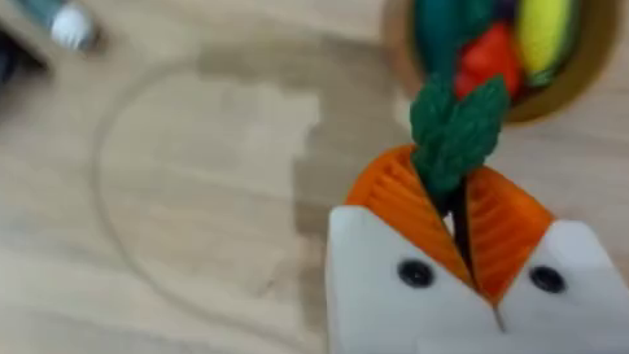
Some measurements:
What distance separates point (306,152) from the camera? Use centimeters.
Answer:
40.9 cm
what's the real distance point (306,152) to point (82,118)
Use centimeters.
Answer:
19.5 cm
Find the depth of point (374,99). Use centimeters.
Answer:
41.2 cm
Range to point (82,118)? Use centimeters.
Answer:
40.5 cm
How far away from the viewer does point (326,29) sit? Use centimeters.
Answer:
41.2 cm
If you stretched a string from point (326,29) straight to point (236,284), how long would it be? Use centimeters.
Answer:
23.4 cm
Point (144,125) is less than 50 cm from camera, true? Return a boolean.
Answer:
true
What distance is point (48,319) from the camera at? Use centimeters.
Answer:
39.8 cm
